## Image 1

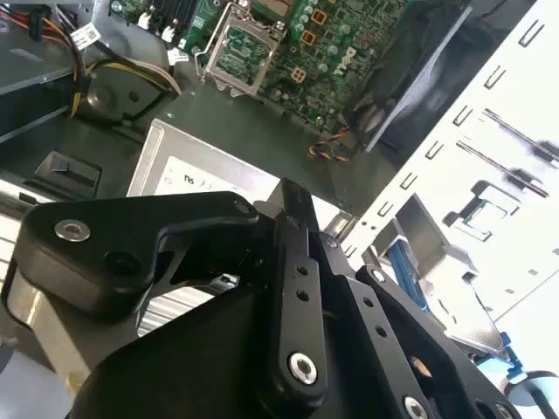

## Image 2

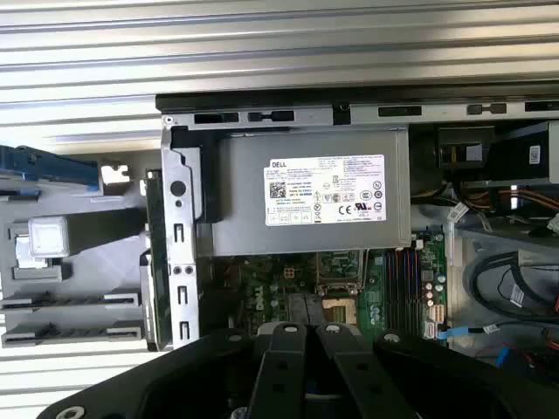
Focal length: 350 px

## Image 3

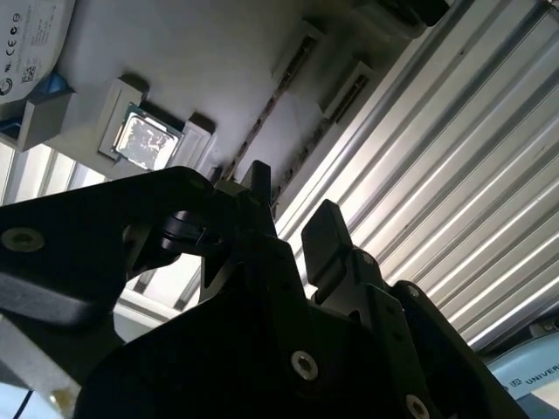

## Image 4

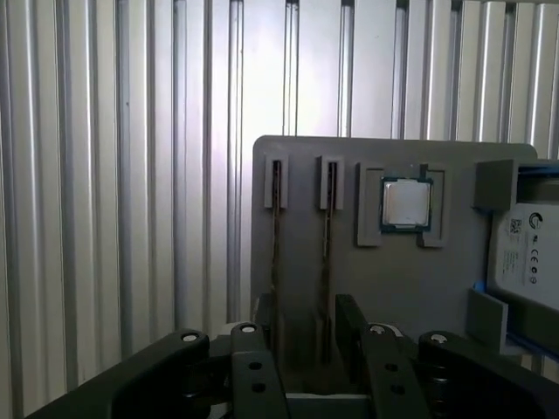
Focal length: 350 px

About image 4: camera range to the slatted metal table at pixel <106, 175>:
24.3 centimeters
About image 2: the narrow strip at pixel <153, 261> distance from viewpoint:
30.0 centimeters
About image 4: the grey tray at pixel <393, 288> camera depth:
24.8 centimeters
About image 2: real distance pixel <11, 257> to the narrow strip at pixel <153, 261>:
18.8 centimeters
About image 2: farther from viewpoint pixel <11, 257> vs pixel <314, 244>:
pixel <11, 257>
